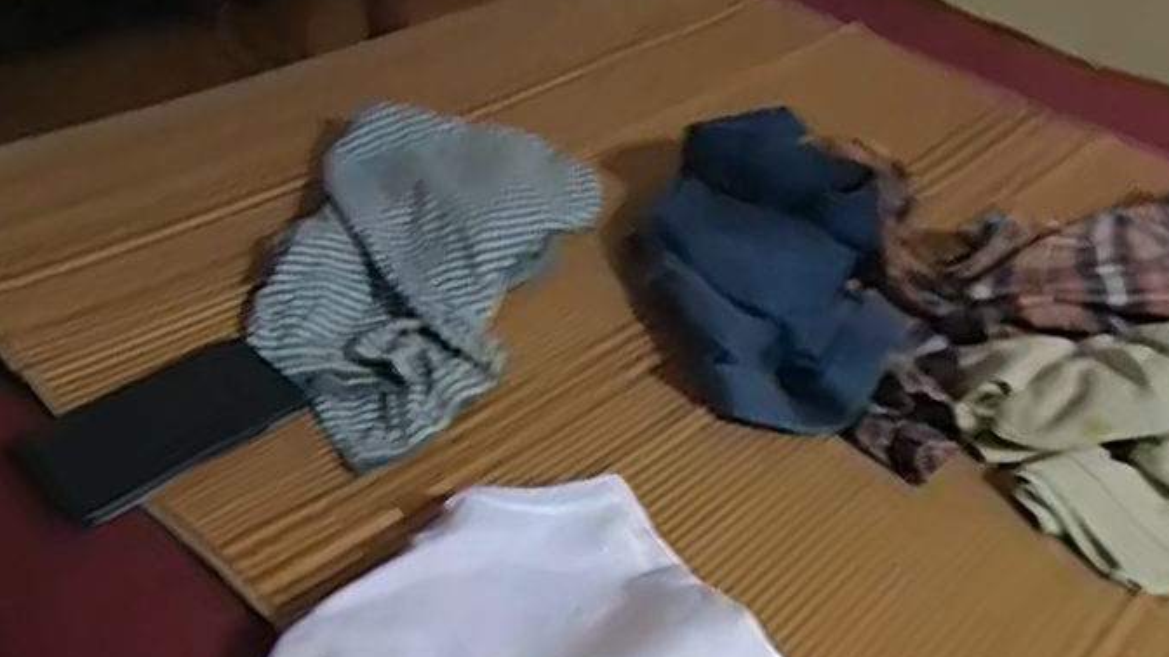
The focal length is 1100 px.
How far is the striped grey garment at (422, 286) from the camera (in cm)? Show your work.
Edge pixels: (541, 136), (345, 462)
Physical size: about 27.4 cm
Apparent size = sqrt((541 - 345)^2 + (462 - 136)^2) = 380 px
Depth = focal length * physical size / apparent size = 1100 * 27.4 / 380 = 79.3 cm
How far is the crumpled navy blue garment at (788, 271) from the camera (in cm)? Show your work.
Edge pixels: (774, 106), (774, 432)
Physical size: about 23.5 cm
Apparent size = 432 - 106 = 326 px
Depth = focal length * physical size / apparent size = 1100 * 23.5 / 326 = 79.3 cm
